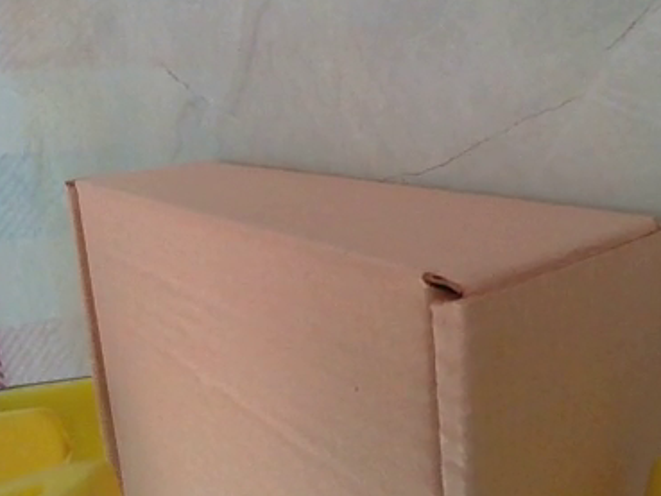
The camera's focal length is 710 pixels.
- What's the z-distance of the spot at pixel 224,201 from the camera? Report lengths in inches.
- 5.2 in
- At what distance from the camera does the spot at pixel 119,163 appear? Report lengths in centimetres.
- 29.1 cm
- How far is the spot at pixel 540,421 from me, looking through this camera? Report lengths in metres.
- 0.081 m
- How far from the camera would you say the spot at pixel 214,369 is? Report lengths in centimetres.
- 12.7 cm
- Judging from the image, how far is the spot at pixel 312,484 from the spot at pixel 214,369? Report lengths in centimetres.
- 3.2 cm
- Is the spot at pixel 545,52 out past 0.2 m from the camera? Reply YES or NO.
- NO
